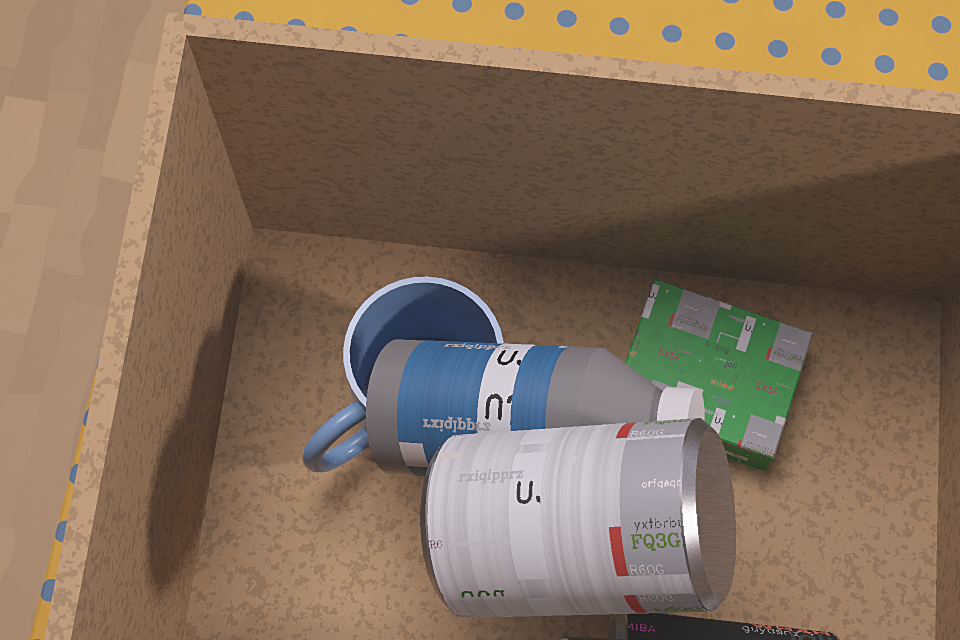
I'd like the distance from the camera to the box at (723,365). Round it.

About 0.82 meters from the camera.

How much is the distance from the box at (723,365) to the bottle at (501,395)? Round it.

Approximately 0.19 meters.

How far is the surface at (768,595) from the can at (580,520)? Round it.

Close to 0.26 meters.

